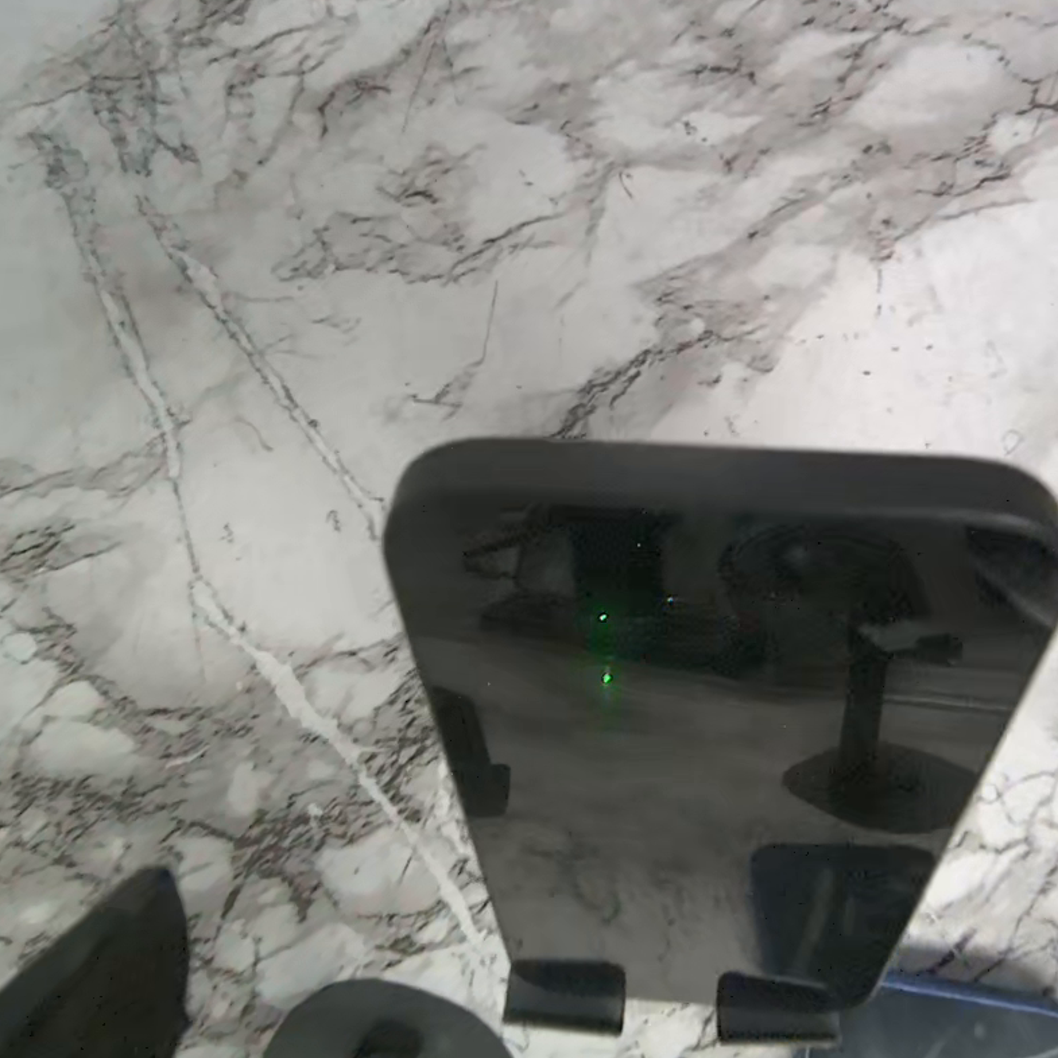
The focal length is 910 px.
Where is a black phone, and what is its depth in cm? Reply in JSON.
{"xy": [721, 681], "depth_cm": 10.0}
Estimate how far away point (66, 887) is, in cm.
26.1
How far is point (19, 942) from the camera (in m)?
0.261
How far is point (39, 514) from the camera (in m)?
0.274
